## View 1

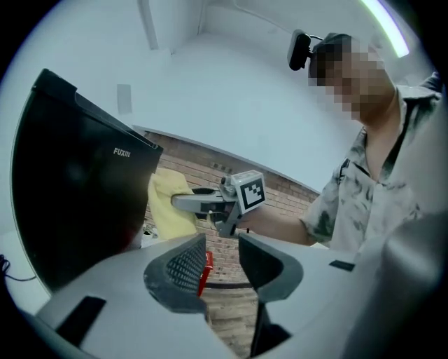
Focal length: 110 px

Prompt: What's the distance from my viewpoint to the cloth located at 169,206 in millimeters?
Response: 184 mm

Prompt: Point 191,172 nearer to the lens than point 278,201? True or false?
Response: true

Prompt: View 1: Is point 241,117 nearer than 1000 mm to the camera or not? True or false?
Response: true

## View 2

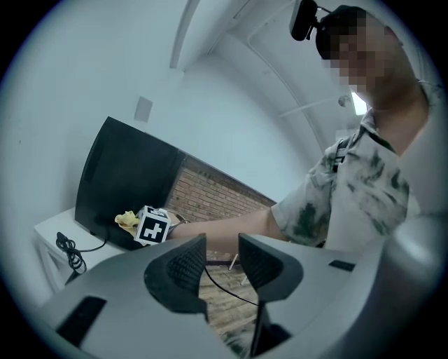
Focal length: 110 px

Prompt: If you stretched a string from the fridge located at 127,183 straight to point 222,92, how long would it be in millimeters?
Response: 1601 mm

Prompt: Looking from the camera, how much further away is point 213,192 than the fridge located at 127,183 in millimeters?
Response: 1137 mm

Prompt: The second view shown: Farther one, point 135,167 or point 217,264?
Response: point 217,264

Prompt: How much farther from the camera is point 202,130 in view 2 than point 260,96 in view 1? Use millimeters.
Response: 313 mm

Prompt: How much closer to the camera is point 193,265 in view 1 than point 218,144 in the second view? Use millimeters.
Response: 1189 mm

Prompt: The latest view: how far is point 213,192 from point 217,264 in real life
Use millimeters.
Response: 1297 mm

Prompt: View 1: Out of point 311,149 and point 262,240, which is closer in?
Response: point 262,240

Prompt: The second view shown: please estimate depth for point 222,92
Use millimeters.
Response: 1250 mm

